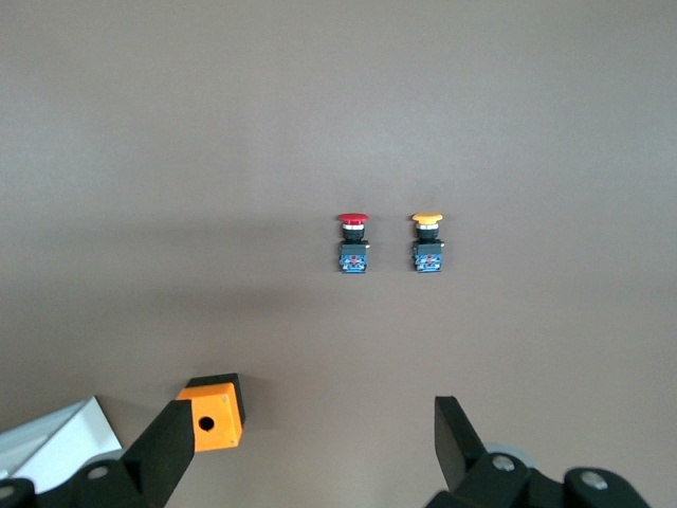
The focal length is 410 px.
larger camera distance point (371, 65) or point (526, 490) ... point (371, 65)
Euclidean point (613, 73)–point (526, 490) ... 613 mm
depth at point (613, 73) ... 533 mm
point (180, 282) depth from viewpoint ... 569 mm
